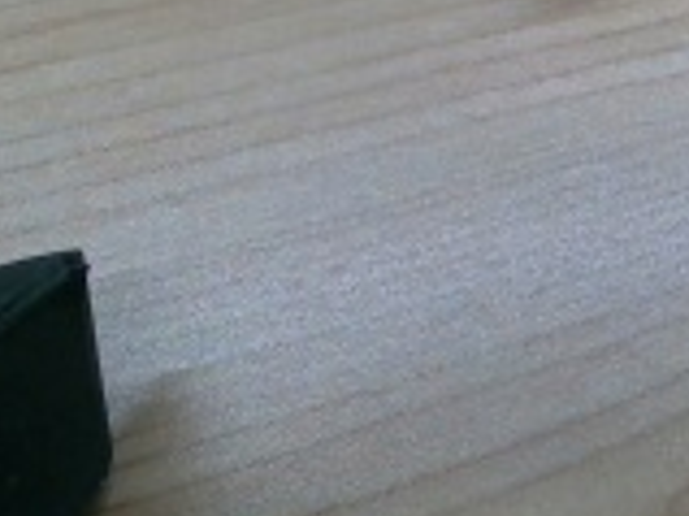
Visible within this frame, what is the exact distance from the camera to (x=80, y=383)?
85mm

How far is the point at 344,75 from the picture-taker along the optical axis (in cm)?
11.9

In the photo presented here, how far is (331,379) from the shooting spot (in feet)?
0.34

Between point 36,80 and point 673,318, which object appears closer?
point 673,318

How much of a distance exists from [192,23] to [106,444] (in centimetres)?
5.6

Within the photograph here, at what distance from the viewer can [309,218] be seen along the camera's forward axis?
111 millimetres

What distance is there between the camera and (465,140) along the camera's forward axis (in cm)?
11.3

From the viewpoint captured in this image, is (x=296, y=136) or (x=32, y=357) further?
(x=296, y=136)

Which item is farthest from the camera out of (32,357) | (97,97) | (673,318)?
(97,97)

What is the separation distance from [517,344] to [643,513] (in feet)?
0.07

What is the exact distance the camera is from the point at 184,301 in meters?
0.11

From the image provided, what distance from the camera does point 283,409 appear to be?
102 mm

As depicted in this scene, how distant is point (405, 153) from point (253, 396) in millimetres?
34

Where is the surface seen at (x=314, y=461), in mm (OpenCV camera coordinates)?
(-3, 21, 99)

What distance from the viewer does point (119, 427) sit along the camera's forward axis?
0.10 metres

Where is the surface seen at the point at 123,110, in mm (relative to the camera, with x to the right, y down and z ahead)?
(-27, -18, 120)

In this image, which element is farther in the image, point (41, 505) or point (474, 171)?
point (474, 171)

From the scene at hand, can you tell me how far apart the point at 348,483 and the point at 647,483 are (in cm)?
3.1

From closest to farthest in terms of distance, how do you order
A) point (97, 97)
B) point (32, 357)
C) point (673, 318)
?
point (32, 357) → point (673, 318) → point (97, 97)

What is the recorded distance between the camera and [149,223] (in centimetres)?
11.3

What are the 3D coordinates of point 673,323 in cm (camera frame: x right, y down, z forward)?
(3.6, 0.7, 10.0)
